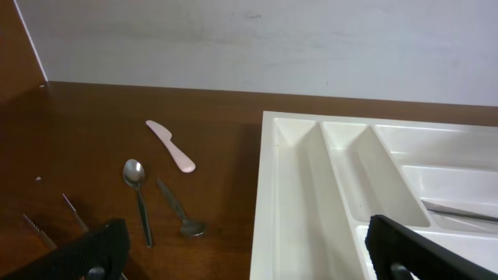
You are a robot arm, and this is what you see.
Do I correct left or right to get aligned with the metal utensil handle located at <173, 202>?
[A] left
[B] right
[A] left
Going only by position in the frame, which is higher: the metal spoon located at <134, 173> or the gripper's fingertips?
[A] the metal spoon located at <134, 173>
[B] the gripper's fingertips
[A] the metal spoon located at <134, 173>
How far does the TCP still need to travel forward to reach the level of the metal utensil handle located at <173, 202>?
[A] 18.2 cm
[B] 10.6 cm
[A] 18.2 cm
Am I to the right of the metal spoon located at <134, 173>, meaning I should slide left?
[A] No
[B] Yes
[B] Yes
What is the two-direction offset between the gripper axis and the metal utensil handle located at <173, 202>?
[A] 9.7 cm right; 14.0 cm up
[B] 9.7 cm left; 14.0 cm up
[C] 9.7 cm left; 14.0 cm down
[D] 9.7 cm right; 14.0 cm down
[C] 9.7 cm left; 14.0 cm down
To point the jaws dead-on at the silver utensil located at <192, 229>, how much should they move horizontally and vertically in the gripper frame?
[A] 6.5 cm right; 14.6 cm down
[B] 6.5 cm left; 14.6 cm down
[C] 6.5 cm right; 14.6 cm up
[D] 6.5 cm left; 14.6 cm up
[B] 6.5 cm left; 14.6 cm down
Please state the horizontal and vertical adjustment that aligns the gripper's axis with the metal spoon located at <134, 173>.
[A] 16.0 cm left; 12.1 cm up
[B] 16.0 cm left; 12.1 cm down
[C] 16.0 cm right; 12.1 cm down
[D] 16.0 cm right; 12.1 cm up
[B] 16.0 cm left; 12.1 cm down
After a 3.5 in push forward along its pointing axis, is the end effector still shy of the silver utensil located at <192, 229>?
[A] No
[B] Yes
[B] Yes
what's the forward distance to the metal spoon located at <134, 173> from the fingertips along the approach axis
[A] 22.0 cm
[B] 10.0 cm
[A] 22.0 cm
